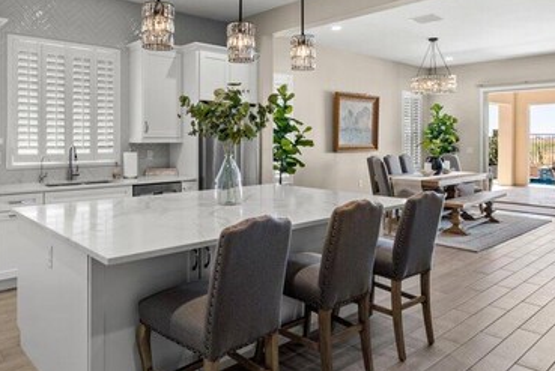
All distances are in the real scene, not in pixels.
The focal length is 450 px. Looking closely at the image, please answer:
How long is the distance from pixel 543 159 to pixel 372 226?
13.3 meters

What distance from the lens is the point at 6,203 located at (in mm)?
3746

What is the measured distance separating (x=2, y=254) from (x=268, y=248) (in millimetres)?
3001

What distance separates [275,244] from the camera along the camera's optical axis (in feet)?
6.51

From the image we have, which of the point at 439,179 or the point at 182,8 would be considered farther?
the point at 439,179

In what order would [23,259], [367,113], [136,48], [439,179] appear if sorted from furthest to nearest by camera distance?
[367,113] → [439,179] → [136,48] → [23,259]

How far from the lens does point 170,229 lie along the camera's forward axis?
2.28 meters

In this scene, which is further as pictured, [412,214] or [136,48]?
[136,48]

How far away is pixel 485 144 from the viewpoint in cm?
1038

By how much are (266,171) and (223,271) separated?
411cm

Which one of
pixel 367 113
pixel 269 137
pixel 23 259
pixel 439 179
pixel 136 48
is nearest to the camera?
pixel 23 259

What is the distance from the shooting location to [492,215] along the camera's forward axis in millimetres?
7695

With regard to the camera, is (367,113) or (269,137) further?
(367,113)

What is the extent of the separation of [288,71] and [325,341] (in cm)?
560

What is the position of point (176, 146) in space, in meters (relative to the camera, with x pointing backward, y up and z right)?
(-5.43, 0.49, -1.25)

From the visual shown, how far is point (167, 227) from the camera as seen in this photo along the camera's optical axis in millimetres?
2312

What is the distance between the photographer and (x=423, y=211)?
2866mm

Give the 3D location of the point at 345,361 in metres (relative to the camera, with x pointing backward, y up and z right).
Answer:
(-2.98, -1.06, 0.39)

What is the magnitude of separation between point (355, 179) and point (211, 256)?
6.74 metres

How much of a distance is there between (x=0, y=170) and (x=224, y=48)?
9.11 ft

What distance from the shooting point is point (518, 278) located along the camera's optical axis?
4.81 meters

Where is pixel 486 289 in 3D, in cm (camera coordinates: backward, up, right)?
(-445, -90, 184)

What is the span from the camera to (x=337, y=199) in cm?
347
